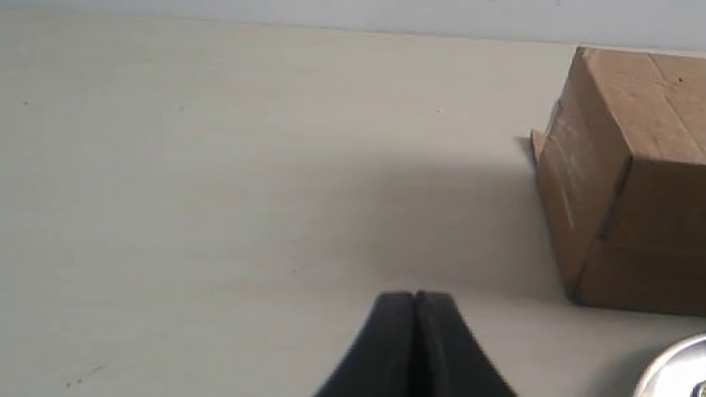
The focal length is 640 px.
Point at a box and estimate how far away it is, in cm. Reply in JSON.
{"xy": [705, 198], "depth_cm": 32.6}
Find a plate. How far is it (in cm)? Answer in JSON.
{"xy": [652, 385], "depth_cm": 31.9}
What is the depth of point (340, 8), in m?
0.662
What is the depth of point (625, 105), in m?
0.359
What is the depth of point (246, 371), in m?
0.315
